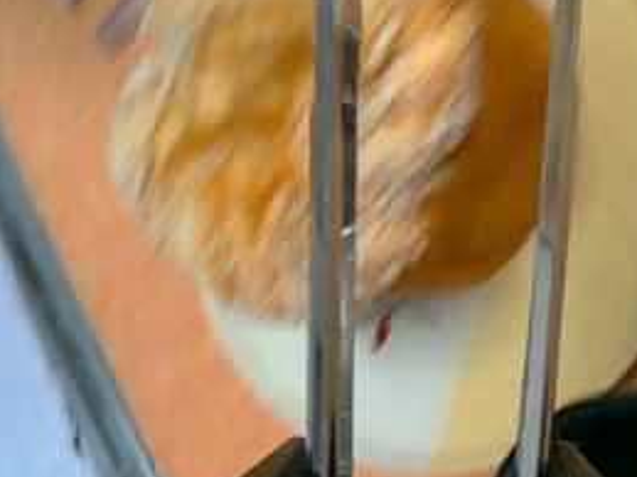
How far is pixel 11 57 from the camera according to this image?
47.2 centimetres

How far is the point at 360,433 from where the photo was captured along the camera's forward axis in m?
0.343

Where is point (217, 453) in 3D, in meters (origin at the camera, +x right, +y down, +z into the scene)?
(-0.040, 0.087, 0.390)

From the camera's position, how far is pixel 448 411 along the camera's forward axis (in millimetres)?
318

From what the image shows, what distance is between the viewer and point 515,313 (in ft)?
0.989

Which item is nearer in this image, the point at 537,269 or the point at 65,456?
the point at 537,269

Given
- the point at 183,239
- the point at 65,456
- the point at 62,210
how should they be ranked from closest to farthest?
1. the point at 183,239
2. the point at 62,210
3. the point at 65,456

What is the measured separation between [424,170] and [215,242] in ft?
0.218

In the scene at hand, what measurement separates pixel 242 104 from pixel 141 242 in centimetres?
15.9

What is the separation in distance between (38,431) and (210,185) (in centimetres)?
26.5

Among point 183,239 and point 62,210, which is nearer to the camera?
point 183,239

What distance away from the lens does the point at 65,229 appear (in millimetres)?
447

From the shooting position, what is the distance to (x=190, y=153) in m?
0.280

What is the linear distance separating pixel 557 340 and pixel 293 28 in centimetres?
11.7

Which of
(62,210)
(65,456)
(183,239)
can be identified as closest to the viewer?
(183,239)

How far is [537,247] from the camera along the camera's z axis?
288 millimetres

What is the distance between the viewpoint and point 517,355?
0.301m

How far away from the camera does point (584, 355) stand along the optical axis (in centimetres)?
28.5

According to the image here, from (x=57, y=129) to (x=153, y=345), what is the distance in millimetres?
109

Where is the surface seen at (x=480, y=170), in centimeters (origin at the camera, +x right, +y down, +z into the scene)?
(4.4, -1.8, 26.0)

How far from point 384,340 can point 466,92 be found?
0.127m

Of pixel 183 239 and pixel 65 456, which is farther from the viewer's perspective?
pixel 65 456

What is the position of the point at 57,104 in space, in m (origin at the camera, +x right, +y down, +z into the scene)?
(-0.112, -0.057, 0.454)
